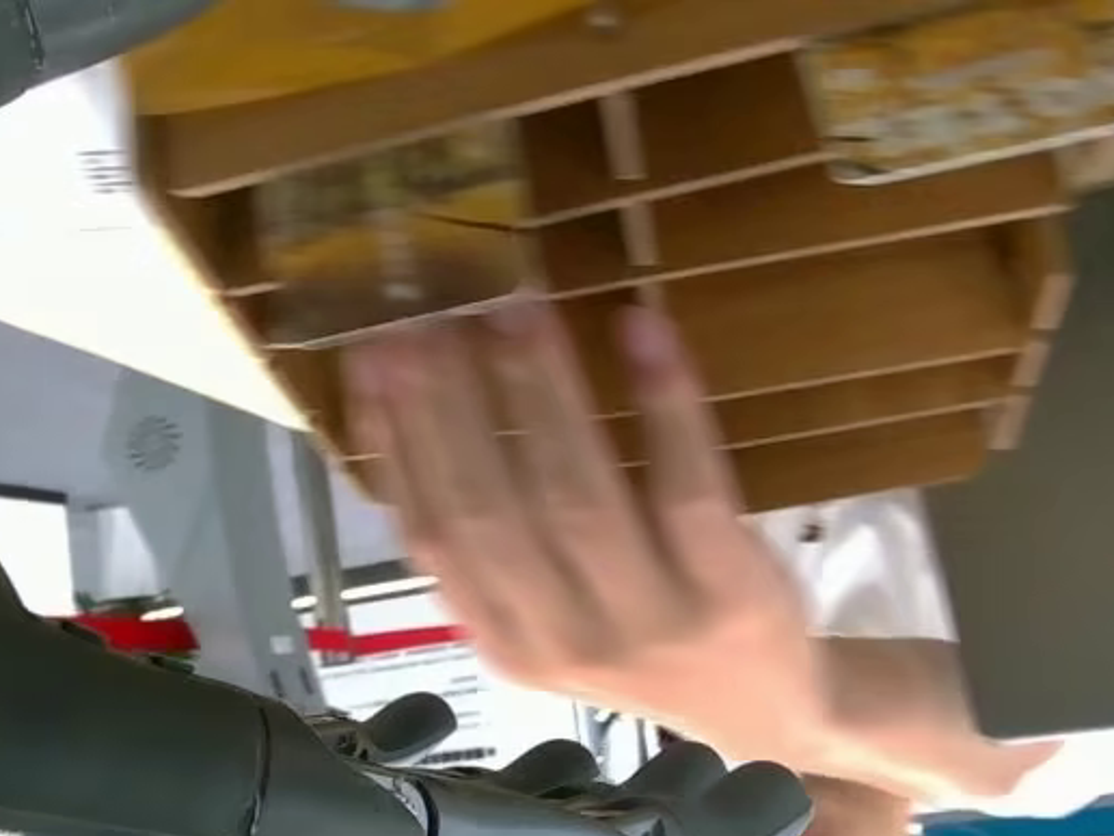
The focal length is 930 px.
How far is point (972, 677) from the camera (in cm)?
35.9
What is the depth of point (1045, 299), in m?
0.260
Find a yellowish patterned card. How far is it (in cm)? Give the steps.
Location: (394, 238)
Endpoints: (376, 152), (419, 315)
Apparent span = sqrt((419 - 376)**2 + (315 - 152)**2) = 169 px
Physical span ~ 3.8 cm
Depth = focal length * physical span / apparent span = 930 * 3.8 / 169 = 20.9 cm
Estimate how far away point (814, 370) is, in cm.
27.8
